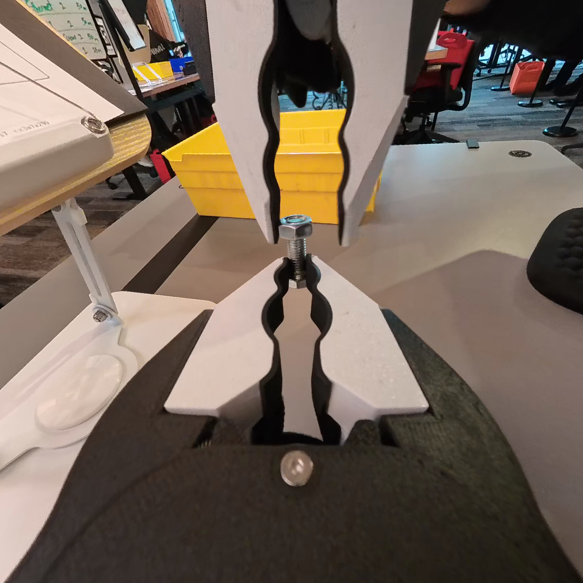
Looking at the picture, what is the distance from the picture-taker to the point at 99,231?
1.949m

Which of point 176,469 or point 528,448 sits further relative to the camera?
point 528,448

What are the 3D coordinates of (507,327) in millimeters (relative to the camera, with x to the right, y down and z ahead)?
(192, 31, 227)

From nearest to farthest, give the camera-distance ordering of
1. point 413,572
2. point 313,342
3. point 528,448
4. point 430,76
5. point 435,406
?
point 413,572 → point 435,406 → point 528,448 → point 313,342 → point 430,76

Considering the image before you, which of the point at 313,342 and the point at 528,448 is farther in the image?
the point at 313,342

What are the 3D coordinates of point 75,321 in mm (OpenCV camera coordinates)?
(-233, 32, 292)

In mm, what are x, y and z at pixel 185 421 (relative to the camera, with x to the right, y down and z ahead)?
(-24, 30, 62)

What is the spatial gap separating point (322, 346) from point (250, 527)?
0.045m

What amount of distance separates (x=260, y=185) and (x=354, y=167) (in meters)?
0.041

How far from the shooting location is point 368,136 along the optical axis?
101 millimetres

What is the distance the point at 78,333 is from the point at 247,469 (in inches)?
12.30

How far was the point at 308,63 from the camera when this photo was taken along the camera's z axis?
0.131m

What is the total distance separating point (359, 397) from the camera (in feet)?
0.215

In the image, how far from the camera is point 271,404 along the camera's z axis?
7.6 centimetres

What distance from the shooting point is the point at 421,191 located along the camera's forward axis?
0.414m

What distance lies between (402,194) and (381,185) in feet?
0.154

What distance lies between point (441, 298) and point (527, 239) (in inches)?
6.16

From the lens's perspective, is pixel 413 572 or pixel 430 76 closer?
pixel 413 572

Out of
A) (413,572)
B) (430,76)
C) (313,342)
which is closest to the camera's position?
(413,572)

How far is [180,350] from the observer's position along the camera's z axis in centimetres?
8.0

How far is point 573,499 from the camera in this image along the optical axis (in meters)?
0.147

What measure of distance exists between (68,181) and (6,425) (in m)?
0.204

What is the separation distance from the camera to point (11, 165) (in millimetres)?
121
